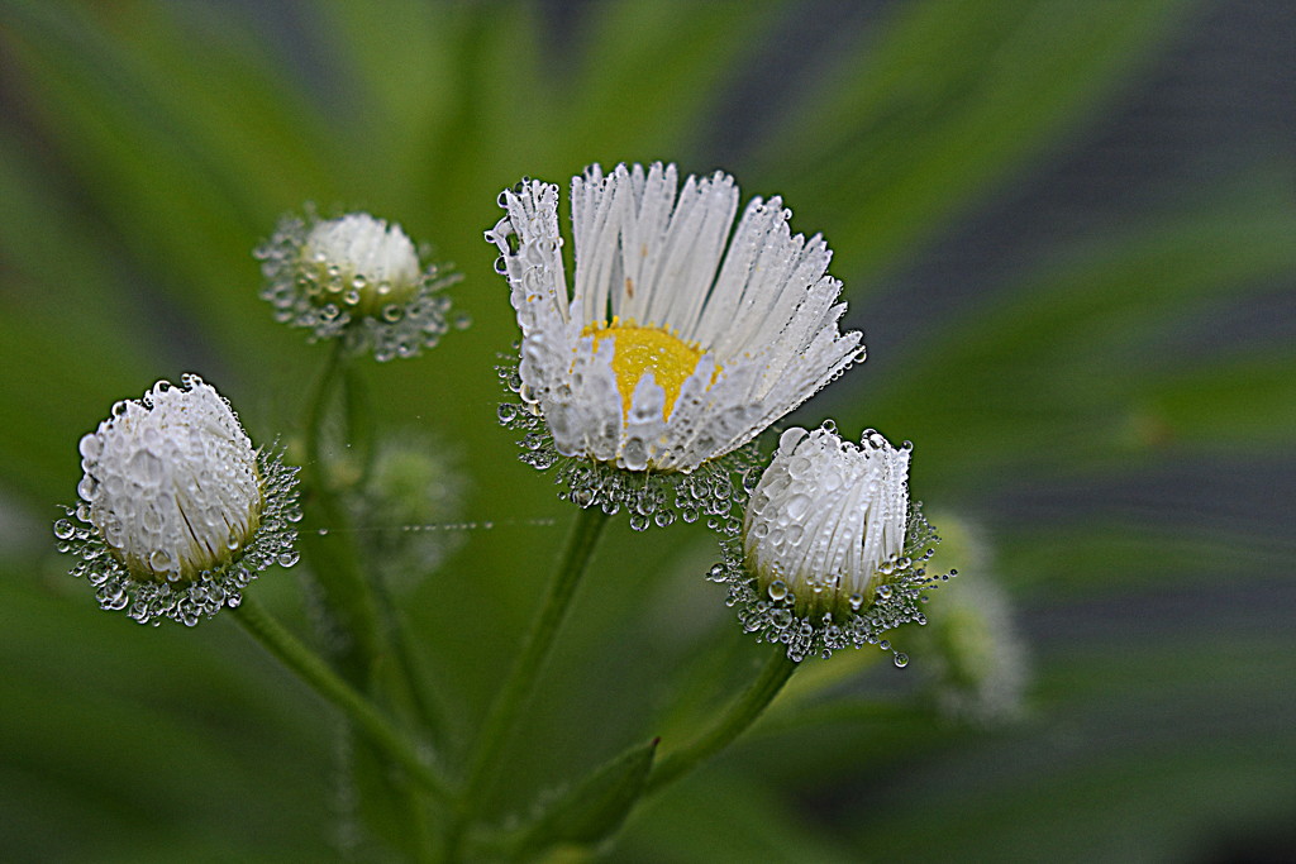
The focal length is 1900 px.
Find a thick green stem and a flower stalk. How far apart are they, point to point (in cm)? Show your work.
Thick green stem: at (532, 654), depth ≈ 7.1 cm
Flower stalk: at (337, 693), depth ≈ 7.1 cm
Offset in the image plane ≈ 0.7 cm
Depth offset = 7.1 - 7.1 = 0.0 cm
Total distance = sqrt(offset in the image plane^2 + depth offset^2) = sqrt(0.7^2 + 0.0^2) = 0.7 cm
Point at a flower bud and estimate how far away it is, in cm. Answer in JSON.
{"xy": [176, 505], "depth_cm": 6.2}
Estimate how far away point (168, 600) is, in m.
0.063
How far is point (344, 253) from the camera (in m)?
0.073
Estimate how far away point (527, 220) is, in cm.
6.3
